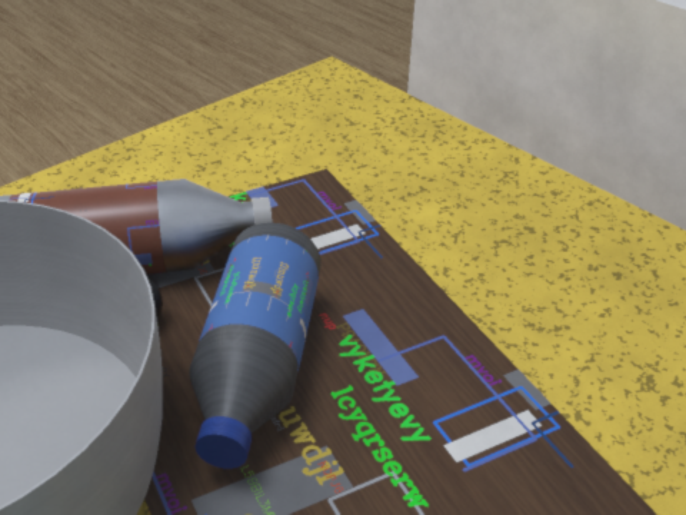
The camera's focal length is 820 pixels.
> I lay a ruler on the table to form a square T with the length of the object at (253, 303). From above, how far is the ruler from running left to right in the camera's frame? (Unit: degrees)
6
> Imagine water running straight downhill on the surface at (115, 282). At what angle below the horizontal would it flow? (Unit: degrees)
87
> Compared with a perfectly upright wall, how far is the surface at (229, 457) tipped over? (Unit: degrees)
0
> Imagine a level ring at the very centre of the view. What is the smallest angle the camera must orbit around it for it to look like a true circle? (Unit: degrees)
51
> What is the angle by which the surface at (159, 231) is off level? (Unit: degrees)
58
